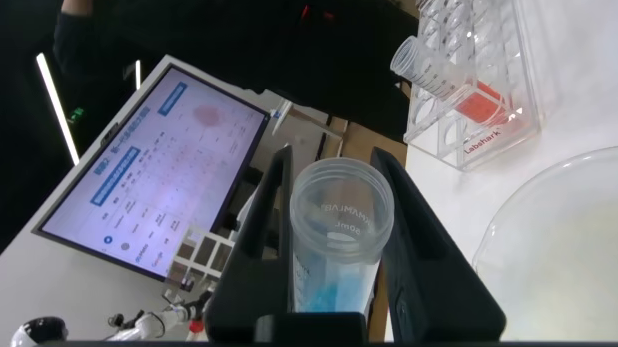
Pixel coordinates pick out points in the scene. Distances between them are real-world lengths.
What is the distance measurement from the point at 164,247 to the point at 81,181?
802 mm

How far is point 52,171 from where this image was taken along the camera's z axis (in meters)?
4.244

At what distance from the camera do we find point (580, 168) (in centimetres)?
21.6

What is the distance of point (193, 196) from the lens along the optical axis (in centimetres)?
275.0

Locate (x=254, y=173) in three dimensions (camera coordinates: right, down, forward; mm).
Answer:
(-543, 0, 3221)

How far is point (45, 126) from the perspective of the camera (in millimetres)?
4031

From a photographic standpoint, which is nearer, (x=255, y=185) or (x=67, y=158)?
(x=255, y=185)

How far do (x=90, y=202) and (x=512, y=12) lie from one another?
279.4 cm

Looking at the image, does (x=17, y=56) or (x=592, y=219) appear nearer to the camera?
(x=592, y=219)

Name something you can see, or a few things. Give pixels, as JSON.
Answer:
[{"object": "tube", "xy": [336, 243]}]

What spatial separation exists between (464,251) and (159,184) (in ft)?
9.045

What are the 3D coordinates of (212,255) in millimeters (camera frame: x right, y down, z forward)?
(-517, 440, 1727)

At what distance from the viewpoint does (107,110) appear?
15.781 ft

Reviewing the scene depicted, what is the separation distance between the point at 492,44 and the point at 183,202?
2.695m

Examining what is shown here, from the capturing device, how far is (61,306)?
2.305 m

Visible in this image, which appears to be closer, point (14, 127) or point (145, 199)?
point (145, 199)

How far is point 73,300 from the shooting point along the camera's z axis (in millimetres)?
2345

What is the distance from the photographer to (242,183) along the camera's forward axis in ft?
10.364
